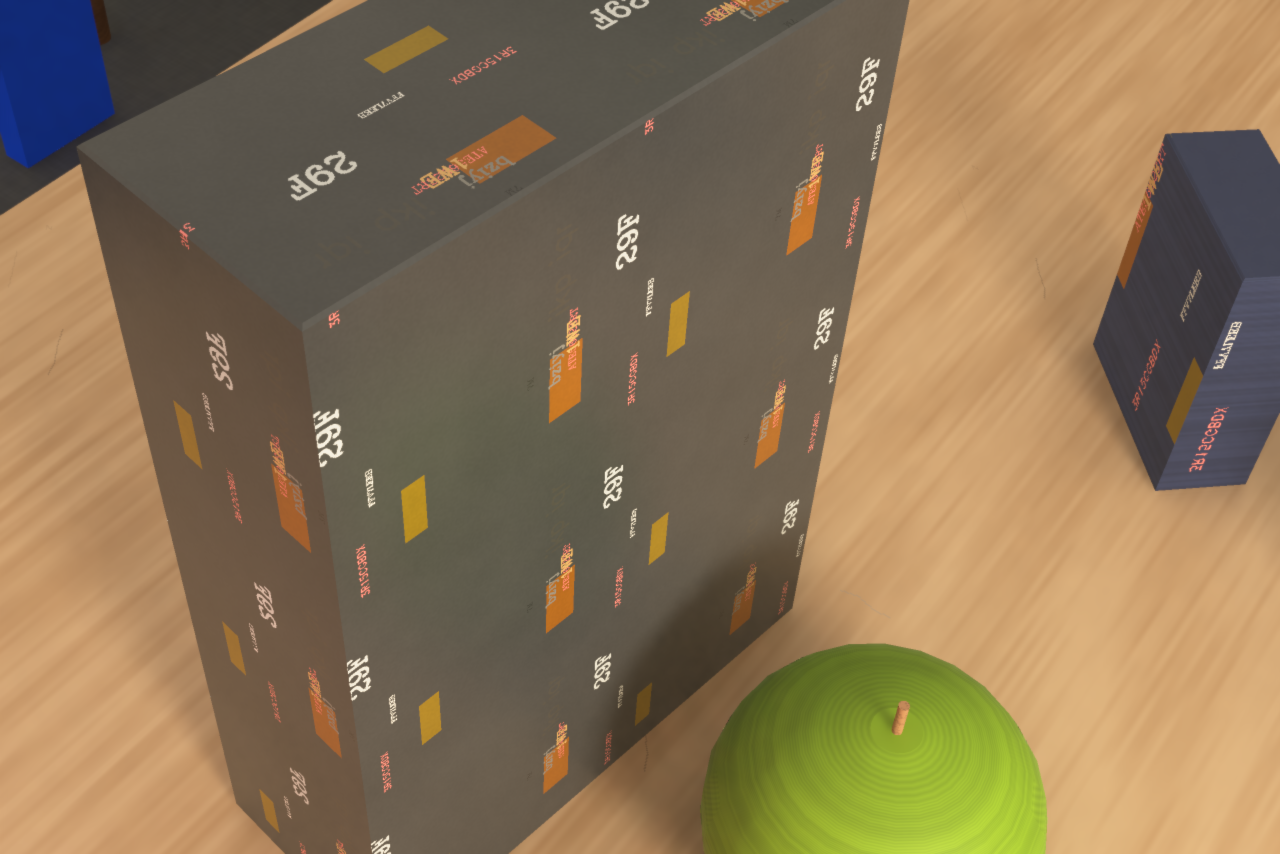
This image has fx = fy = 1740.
deeper object, the surface at (773,664) vs the surface at (821,809): The surface at (773,664)
deeper object, the surface at (553,762) vs the surface at (120,531): The surface at (120,531)
deeper object, the surface at (976,710) vs the box @ (1200,311): The box @ (1200,311)
deeper object, the surface at (207,403) vs the surface at (661,715): The surface at (661,715)
distance from the surface at (773,664) to the box @ (1200,311): 160 millimetres
